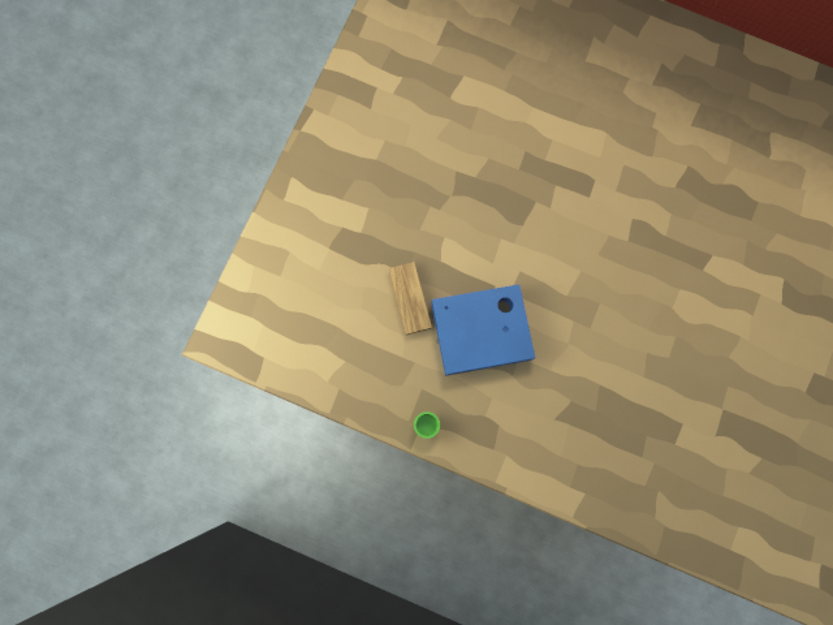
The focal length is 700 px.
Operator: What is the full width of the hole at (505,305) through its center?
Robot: 2.0cm
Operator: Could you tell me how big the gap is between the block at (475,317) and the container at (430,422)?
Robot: 5.0cm
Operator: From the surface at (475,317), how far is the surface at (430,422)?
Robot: 14.4cm
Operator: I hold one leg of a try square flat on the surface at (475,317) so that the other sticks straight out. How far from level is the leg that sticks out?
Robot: 90°
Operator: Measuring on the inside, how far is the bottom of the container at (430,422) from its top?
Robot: 1.6cm
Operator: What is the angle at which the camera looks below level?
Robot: 79°
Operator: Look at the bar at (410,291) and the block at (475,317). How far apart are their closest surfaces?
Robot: 0.6cm
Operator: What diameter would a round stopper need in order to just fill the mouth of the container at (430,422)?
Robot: 2.7cm
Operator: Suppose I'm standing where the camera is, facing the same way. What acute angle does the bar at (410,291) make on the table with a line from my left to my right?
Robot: 75°
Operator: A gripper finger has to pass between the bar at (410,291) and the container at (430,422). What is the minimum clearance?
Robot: 10.1cm
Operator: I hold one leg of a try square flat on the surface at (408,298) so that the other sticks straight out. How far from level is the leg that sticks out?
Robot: 90°
